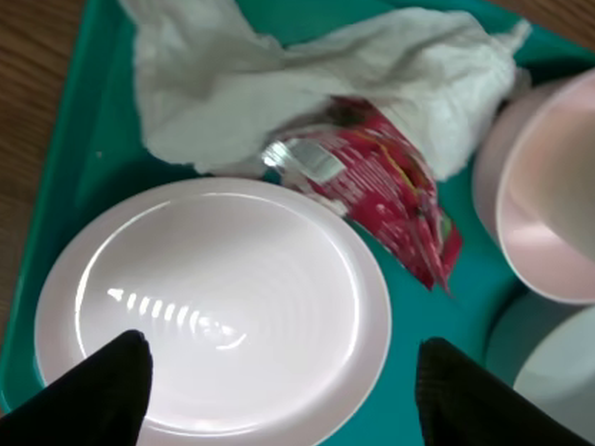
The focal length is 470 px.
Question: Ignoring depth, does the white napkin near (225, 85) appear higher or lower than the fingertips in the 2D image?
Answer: higher

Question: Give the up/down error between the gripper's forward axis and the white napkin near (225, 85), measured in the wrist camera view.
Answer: up 2.6 cm

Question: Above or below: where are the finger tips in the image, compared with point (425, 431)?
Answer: above

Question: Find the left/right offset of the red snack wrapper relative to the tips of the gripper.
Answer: right 2.7 cm

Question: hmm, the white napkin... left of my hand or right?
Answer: left

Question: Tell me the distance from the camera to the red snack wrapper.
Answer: 20.6 cm

